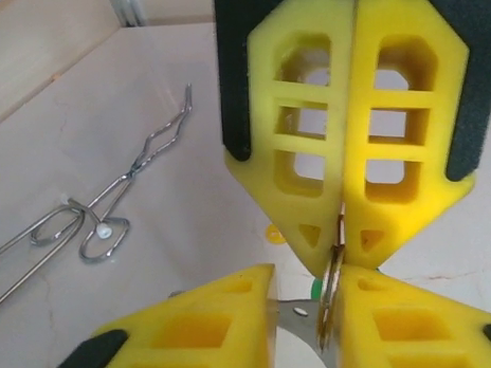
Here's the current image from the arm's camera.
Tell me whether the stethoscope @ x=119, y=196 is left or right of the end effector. For alignment with the stethoscope @ x=119, y=196, the direction of travel is left.
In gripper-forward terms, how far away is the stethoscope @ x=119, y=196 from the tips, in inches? The forward distance from the fingertips along the gripper's pointing direction to the stethoscope @ x=119, y=196 is 10.4 in.
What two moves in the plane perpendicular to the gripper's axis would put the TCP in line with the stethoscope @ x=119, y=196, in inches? Aligning the claw with the stethoscope @ x=119, y=196 in gripper coordinates takes 7.0 in to the left and 6.3 in down.
